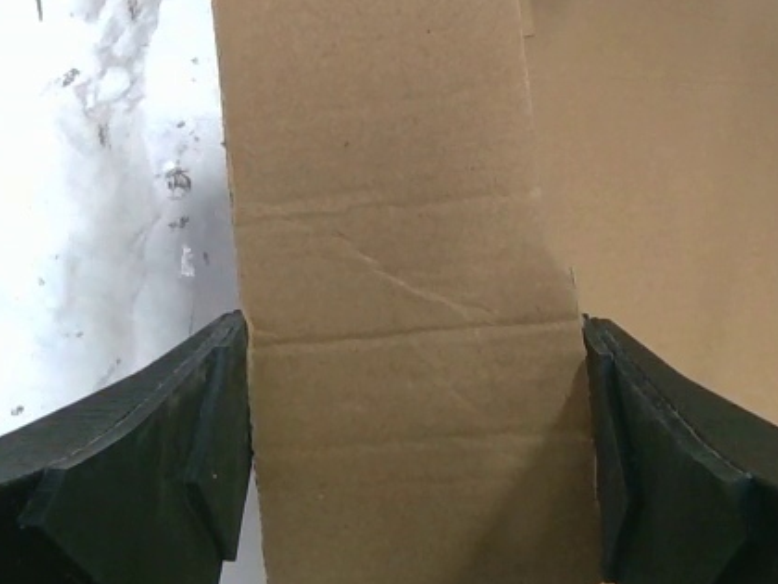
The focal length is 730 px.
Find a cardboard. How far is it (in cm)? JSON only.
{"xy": [421, 392], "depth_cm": 12.9}
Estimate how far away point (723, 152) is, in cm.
25.9
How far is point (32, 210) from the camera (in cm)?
20.5
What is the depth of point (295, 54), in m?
0.134
